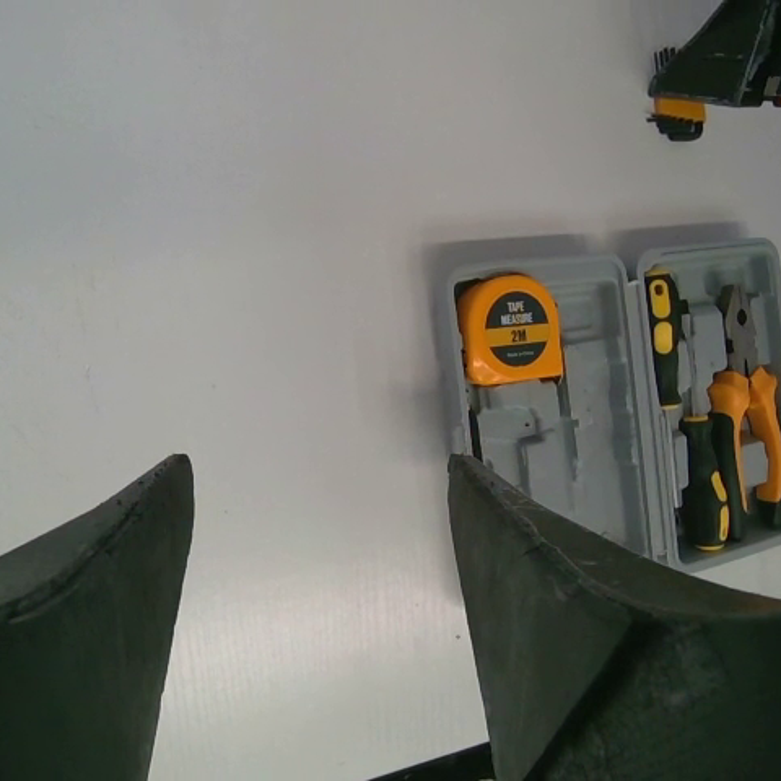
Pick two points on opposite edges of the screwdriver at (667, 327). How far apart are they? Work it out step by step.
Physical span ≈ 8.4 cm
Edges: (662, 268), (674, 407)
Apparent span = √((674 − 662)² + (407 − 268)²) = 140 px
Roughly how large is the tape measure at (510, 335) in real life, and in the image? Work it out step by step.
Physical span ≈ 5.8 cm
Edges: (504, 275), (515, 381)
Apparent span = √((515 − 504)² + (381 − 275)²) = 107 px
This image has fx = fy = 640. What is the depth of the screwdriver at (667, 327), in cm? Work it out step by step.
Distance = focal length × physical span ÷ apparent span = 640 × 8.4 ÷ 140 = 38.4 cm
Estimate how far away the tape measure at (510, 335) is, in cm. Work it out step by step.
Distance = focal length × physical span ÷ apparent span = 640 × 5.8 ÷ 107 = 34.7 cm
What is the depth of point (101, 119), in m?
0.30
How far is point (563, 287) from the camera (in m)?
0.37
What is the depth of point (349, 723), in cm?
34.2
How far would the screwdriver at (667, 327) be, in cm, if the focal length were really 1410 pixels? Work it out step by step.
Distance = focal length × physical span ÷ apparent span = 1410 × 8.4 ÷ 140 = 84.6 cm
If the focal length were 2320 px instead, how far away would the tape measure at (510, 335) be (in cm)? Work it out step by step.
Distance = focal length × physical span ÷ apparent span = 2320 × 5.8 ÷ 107 = 125.8 cm
